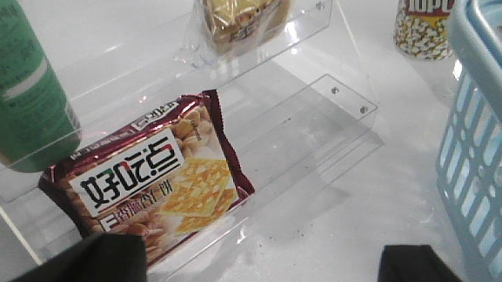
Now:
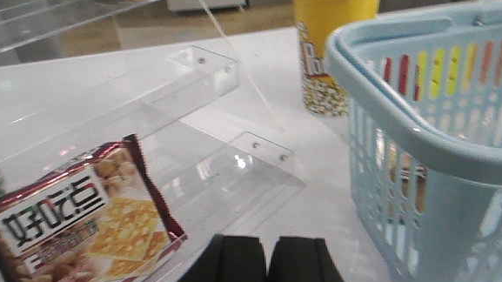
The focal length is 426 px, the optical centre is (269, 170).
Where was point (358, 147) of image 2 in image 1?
[462, 127]
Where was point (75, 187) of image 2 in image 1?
[152, 149]
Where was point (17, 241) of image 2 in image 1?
[95, 203]
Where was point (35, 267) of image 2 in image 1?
[110, 226]
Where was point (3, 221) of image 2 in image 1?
[82, 184]
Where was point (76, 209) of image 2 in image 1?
[153, 170]
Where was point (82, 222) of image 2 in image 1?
[157, 183]
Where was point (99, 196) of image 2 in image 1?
[175, 157]
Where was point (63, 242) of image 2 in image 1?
[138, 202]
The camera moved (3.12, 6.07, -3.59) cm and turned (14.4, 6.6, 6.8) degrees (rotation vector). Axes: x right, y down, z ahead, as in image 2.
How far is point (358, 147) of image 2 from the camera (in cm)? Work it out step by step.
Same point in image 1: (462, 127)
Lens distortion: small
Without the rotation = (462, 127) rotated by (-14.4, -6.6, -6.8) degrees = (406, 215)
Disparity in y = 215 - 147 = 68 px
Pixels from centre = 215 - 170 = 45 px
Depth = (focal length · move down - pixels from centre · move ahead) / disparity = (426 · 6.07 - 45 · (-3.59)) / 68 = (2585.82 - (-161.55)) / 68 = 2747.37 / 68 = 40.4 cm
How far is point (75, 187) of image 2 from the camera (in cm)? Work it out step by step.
Same point in image 1: (152, 149)
Lens distortion: small
Without the rotation = (152, 149) rotated by (-14.4, -6.6, -6.8) degrees = (98, 277)
Disparity in y = 277 - 187 = 90 px
Pixels from centre = 277 - 170 = 107 px
Depth = (focal length · move down - pixels from centre · move ahead) / disparity = (426 · 6.07 - 107 · (-3.59)) / 90 = (2585.82 - (-384.13)) / 90 = 2969.95 / 90 = 33.0 cm
